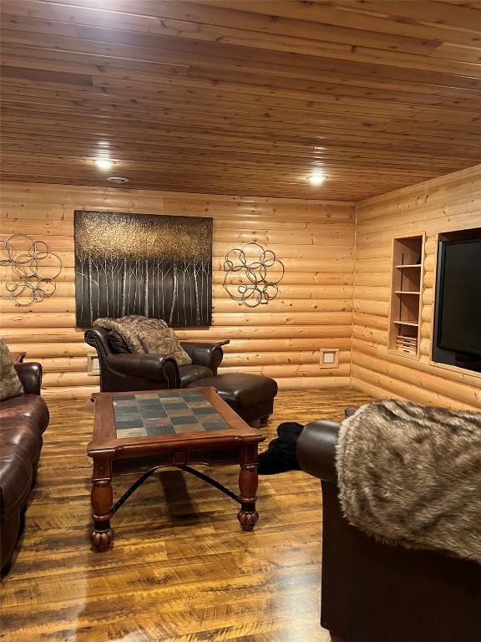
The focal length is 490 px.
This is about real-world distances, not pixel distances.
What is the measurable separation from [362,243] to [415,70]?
3.75m

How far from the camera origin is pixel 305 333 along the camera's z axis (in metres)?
6.10

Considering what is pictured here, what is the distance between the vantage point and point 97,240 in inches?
210

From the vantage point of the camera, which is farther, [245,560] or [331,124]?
[331,124]

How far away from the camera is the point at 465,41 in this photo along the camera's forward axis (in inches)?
79.9

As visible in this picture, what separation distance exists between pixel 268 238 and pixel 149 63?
3674 mm

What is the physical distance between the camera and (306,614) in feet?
6.39

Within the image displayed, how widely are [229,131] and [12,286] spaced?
10.3 feet

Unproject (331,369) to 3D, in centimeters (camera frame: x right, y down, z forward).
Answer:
(116, 61, 620)

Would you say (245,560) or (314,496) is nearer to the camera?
(245,560)

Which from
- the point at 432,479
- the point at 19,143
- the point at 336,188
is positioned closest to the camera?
the point at 432,479

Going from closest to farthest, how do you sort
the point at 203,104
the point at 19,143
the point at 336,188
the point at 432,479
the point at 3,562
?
the point at 432,479 → the point at 3,562 → the point at 203,104 → the point at 19,143 → the point at 336,188

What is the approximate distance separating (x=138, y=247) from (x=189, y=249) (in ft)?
1.88

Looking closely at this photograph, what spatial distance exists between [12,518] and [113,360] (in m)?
2.15

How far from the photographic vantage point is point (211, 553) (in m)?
2.38

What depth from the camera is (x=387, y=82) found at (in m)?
2.45

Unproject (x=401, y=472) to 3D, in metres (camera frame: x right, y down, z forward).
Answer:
(0.46, 0.44, 1.41)

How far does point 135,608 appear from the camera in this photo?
196 cm

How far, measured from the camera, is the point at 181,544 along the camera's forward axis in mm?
2457

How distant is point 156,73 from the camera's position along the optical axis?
94.2 inches

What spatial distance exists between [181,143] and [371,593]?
10.2 feet

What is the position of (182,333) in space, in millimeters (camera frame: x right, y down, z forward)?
(-677, 141, 5691)

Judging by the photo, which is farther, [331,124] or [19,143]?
[19,143]
